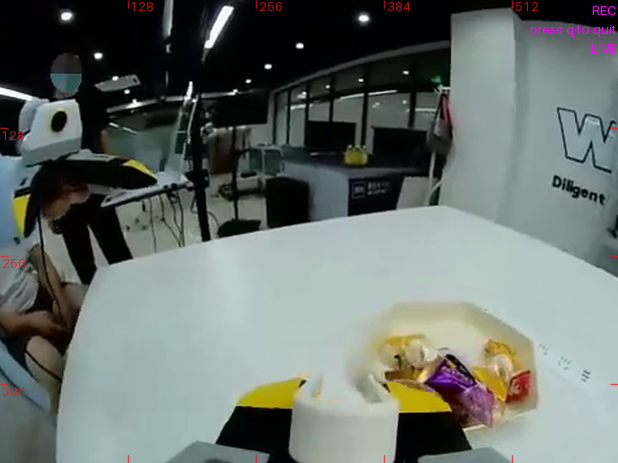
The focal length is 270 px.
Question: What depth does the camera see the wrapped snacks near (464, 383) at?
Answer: 7.1 inches

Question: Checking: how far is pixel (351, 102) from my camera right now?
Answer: 172.4 inches

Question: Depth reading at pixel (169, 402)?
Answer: 8.5 inches

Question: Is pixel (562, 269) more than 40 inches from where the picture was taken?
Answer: No

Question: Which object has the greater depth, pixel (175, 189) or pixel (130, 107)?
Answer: Pixel (130, 107)

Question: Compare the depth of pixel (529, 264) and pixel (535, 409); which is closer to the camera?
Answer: Pixel (535, 409)

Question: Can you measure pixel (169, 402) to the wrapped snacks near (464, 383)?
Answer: 11.4 inches

